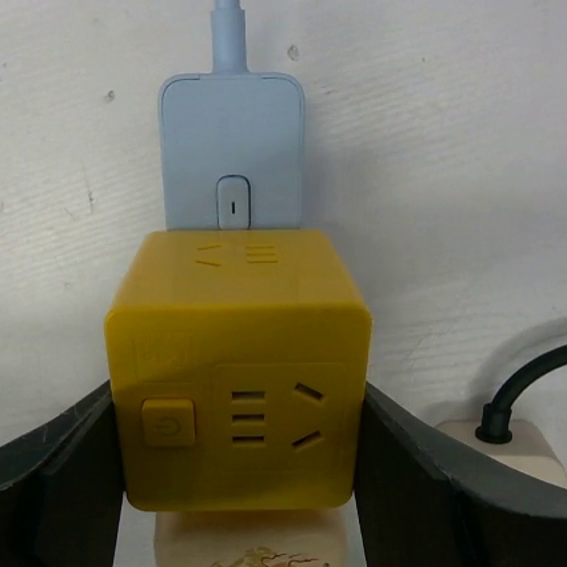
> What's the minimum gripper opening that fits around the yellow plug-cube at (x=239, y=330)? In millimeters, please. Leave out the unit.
57
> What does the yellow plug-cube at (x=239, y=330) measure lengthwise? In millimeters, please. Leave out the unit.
81
